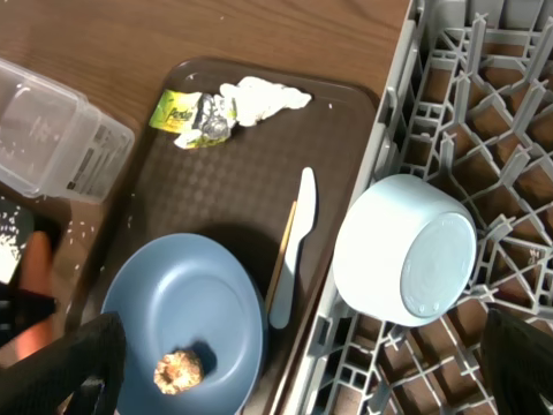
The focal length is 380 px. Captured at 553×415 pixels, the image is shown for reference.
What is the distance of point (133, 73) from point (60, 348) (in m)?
0.554

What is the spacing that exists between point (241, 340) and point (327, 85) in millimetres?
295

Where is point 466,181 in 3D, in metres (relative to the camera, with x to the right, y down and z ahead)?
(0.181, -0.025, 0.341)

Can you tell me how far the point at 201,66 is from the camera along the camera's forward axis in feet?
1.643

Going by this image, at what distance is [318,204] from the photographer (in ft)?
1.308

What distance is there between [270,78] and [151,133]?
0.178m

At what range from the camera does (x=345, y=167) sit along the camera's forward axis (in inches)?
15.61

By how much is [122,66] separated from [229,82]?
0.643ft

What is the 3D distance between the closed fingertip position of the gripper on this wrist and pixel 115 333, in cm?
4.5

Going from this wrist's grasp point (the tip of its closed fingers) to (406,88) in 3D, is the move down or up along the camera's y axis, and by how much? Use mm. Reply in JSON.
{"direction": "up", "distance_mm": 142}

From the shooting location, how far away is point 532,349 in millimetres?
68

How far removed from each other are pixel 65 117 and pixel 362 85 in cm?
44.9

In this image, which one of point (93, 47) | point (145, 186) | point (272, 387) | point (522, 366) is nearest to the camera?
point (522, 366)

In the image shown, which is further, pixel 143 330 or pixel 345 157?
pixel 143 330

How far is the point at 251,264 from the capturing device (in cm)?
41.5

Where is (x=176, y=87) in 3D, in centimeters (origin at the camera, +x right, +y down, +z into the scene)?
(-13.2, -16.1, 51.0)

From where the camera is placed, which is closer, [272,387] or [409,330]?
[409,330]

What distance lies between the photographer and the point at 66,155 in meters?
0.445

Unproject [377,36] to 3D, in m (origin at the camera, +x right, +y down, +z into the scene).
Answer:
(0.115, -0.195, 0.414)

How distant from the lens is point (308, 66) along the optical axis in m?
0.441

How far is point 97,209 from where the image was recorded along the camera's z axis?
0.525 meters

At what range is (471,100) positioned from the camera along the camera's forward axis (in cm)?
35.5

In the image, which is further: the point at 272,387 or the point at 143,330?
the point at 143,330

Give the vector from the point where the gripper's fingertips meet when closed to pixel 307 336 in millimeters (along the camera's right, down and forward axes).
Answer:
(24, 94, 278)

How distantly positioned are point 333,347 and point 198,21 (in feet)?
1.509

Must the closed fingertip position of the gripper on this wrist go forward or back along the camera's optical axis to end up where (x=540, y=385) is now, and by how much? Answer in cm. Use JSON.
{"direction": "back", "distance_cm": 2.9}

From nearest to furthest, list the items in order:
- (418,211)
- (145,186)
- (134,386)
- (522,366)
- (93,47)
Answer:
(522,366), (418,211), (134,386), (145,186), (93,47)
